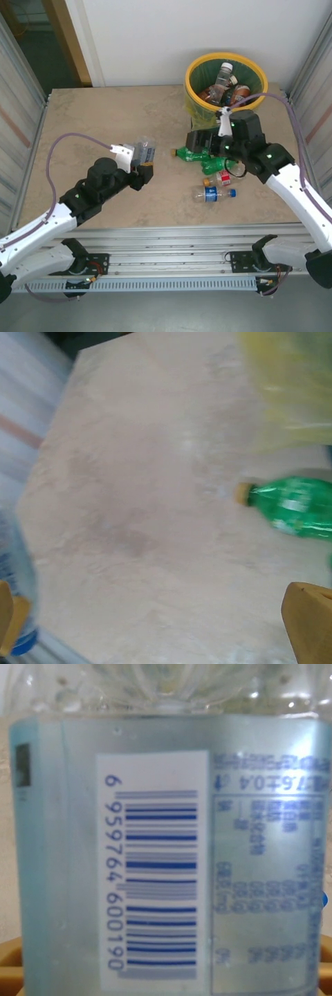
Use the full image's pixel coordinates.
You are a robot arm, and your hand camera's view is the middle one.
What is the depth gap between the gripper fingertips and the green bottle at (312,508), along the approach direction only? Measure in centimetres. Just the number. 18.9
To center the bin at (309,387) on the gripper's axis, what sideways and vertical motion is required? Measure in centimetres. Just the number. Positive means right and down. [8.9, -5.9]
Right or left: which way to slide the gripper toward the green bottle at (312,508)? right
Measured only along the gripper's pointing direction, how far away from the fingertips is the bin at (309,387)? Measure in centimetres. Just the number. 9.3
